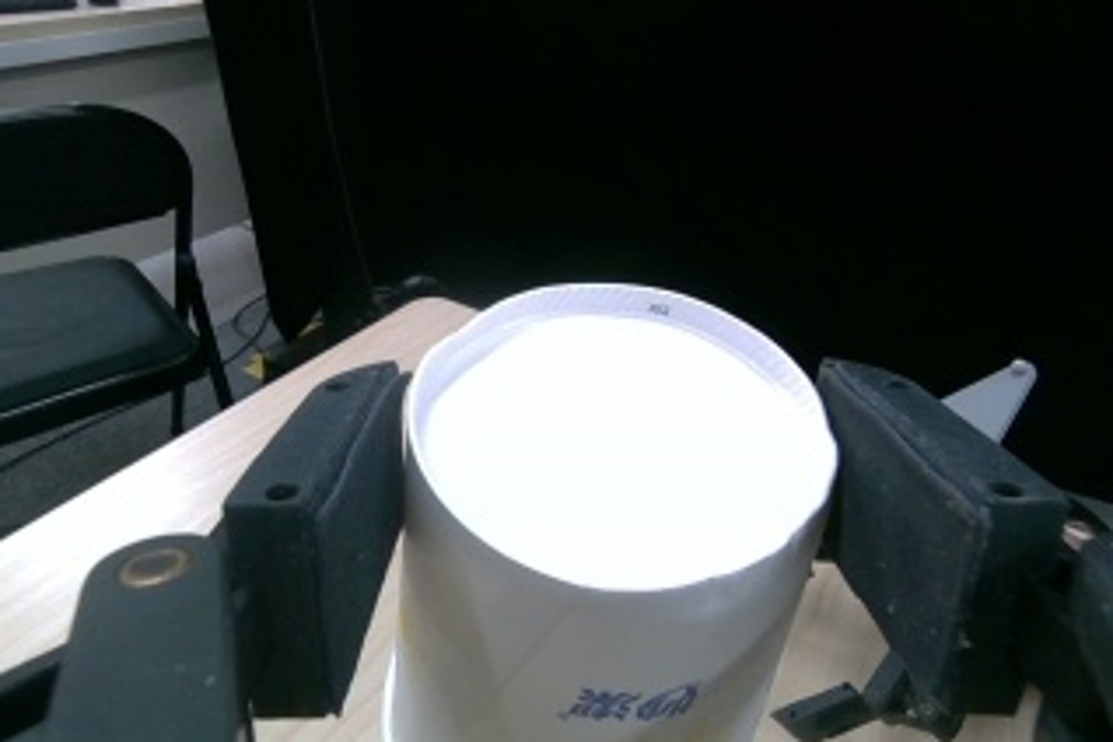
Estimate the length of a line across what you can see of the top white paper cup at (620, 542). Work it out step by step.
Real size ≈ 4.7 cm
Opposite edges: (409, 528), (810, 556)
Size in the image = √((810 − 409)² + (556 − 528)²) = 402 px
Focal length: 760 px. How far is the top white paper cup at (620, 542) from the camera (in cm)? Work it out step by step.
Depth = focal length × real size ÷ size in the image = 760 × 4.7 ÷ 402 = 8.9 cm
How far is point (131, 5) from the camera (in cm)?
139.4
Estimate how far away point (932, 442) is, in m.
0.079
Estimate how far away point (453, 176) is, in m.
1.324
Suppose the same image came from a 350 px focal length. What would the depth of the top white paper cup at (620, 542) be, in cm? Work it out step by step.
Depth = focal length × real size ÷ size in the image = 350 × 4.7 ÷ 402 = 4.1 cm
